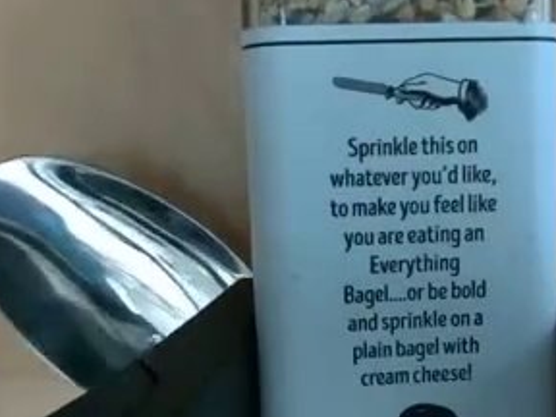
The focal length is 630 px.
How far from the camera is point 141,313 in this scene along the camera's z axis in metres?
0.119

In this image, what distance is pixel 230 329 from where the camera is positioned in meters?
0.086

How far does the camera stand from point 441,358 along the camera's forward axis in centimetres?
8.3

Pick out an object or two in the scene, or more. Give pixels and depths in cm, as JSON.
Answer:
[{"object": "seasoning jar", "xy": [402, 209], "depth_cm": 8.2}, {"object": "spoon", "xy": [93, 290], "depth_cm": 11.7}]

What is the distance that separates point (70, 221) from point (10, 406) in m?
0.053

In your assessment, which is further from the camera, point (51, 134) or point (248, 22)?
point (51, 134)

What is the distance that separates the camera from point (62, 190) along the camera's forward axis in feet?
0.366

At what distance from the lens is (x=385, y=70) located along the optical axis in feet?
0.264

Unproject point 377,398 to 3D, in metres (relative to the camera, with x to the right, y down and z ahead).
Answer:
(0.014, 0.026, 0.084)

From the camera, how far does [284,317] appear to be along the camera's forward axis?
3.35 inches

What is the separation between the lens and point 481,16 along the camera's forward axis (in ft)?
0.259

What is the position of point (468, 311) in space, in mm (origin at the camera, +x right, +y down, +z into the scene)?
(26, 14, 82)

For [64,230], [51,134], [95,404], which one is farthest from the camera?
[51,134]

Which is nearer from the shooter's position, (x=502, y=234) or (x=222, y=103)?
(x=502, y=234)

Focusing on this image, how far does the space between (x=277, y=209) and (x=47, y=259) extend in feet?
0.170

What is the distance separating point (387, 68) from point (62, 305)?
0.074 m

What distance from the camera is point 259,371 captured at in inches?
3.47
